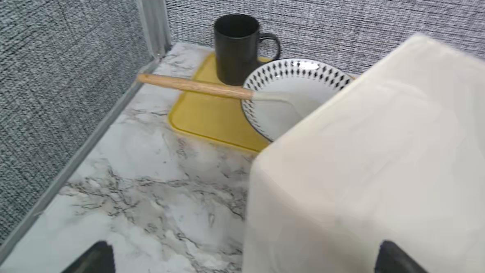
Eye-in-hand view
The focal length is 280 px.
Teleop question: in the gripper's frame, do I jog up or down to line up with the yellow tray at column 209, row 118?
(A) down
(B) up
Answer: A
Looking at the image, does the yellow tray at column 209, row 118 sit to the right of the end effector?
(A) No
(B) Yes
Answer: A
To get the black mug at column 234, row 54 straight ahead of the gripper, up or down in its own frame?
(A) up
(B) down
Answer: B
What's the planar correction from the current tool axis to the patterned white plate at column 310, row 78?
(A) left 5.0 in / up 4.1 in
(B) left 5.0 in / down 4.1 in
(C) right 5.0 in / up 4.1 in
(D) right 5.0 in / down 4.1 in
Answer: D
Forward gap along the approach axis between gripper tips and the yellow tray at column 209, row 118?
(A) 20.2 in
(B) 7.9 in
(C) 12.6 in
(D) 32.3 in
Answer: C
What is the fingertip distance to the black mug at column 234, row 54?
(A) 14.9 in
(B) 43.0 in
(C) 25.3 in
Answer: A
